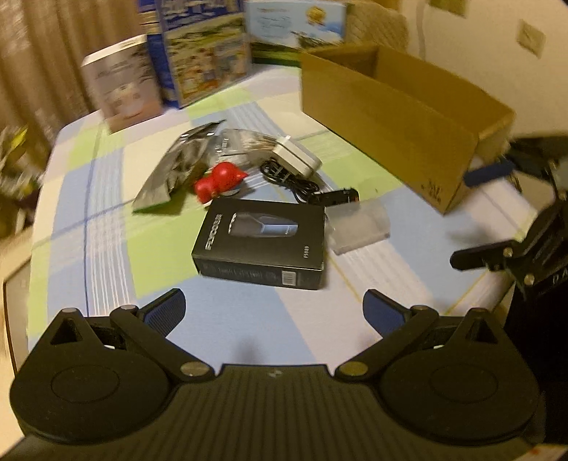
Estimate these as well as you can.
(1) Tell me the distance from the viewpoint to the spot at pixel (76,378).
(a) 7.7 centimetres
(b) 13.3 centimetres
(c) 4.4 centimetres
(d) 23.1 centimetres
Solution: c
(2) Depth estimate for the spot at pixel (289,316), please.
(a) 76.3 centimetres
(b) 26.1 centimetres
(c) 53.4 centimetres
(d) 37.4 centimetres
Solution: b
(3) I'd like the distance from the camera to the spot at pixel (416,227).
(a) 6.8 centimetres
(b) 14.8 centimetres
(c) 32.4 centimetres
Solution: c
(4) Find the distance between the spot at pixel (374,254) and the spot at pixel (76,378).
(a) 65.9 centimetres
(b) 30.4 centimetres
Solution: b
